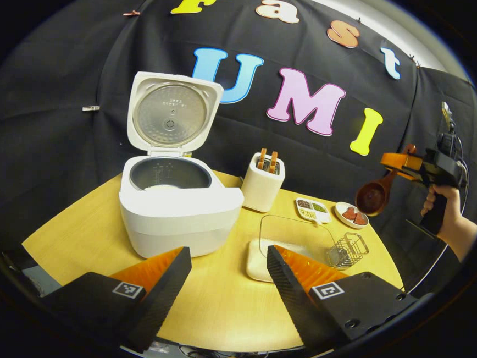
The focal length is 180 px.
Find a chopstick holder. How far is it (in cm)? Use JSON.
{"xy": [262, 183], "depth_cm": 55.1}
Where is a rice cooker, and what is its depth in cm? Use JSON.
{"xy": [179, 210], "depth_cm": 25.3}
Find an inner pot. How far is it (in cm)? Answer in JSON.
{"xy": [168, 174], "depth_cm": 51.4}
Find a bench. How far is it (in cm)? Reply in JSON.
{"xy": [215, 303], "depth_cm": 24.9}
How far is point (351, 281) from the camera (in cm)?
6.1
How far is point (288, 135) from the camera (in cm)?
78.9
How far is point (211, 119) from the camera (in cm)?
48.5
